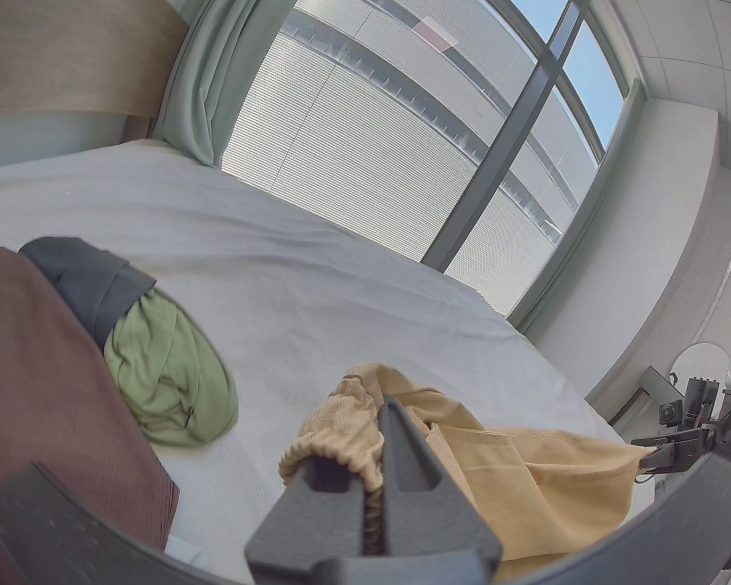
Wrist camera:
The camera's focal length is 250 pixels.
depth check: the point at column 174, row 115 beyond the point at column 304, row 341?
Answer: yes
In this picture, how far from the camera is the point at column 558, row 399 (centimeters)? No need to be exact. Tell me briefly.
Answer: Depth: 63 cm.
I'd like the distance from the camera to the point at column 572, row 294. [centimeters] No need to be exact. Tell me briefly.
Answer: Approximately 156 cm.
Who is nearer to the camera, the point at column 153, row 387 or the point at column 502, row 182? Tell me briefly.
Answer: the point at column 153, row 387
